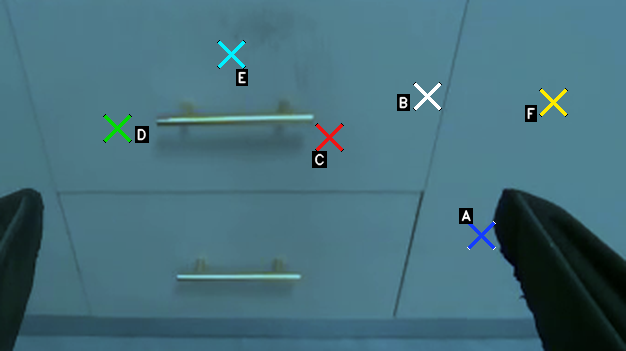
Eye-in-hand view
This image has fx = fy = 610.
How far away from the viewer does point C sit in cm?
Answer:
about 65.0 cm
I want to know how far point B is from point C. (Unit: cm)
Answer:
about 10.5 cm
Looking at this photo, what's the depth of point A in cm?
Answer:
about 77.3 cm
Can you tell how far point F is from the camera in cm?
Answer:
about 65.4 cm
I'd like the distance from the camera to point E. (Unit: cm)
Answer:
about 58.1 cm
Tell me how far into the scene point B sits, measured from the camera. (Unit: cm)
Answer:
about 63.5 cm
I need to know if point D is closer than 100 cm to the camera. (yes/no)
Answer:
yes
